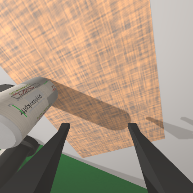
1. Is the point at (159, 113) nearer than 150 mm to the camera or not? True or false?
false
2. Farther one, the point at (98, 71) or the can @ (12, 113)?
the point at (98, 71)
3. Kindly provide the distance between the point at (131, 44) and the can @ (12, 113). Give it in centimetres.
20.5 cm
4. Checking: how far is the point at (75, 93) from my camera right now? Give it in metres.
0.217 m
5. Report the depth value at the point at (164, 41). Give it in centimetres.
16.6 cm
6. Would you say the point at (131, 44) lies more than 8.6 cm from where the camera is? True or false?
true
